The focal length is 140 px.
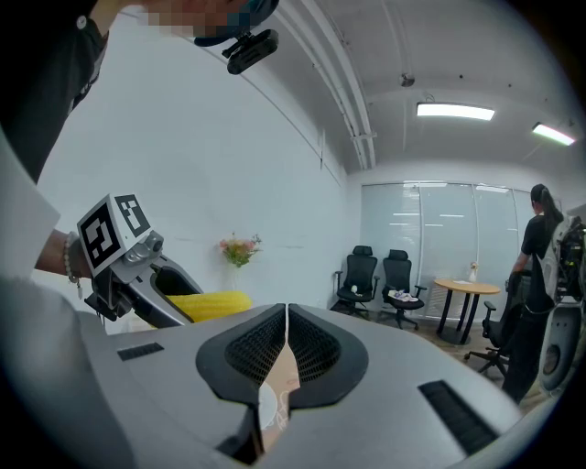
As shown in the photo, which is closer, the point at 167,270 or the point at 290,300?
the point at 167,270

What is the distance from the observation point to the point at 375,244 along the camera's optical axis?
220.5 centimetres

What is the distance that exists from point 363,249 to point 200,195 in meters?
2.36

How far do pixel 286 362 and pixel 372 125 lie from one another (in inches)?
131.57

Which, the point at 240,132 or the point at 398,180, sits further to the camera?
the point at 398,180

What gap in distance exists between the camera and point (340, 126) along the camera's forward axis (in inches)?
82.78

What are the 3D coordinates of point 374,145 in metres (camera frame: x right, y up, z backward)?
(1.679, 1.785, -2.240)

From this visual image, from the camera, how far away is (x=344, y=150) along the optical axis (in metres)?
2.46

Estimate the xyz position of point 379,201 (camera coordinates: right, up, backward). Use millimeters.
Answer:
(1602, 585, -2225)

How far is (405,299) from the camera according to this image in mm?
1457

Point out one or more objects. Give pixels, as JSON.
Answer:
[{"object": "yellow cob", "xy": [211, 303]}]

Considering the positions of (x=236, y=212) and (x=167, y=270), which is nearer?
(x=167, y=270)

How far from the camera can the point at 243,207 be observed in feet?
2.43

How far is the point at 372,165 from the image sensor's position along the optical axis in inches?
87.75

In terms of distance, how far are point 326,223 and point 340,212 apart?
23.75 inches

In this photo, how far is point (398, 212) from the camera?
203.3 cm

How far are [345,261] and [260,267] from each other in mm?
1955

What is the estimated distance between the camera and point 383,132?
2.07 meters
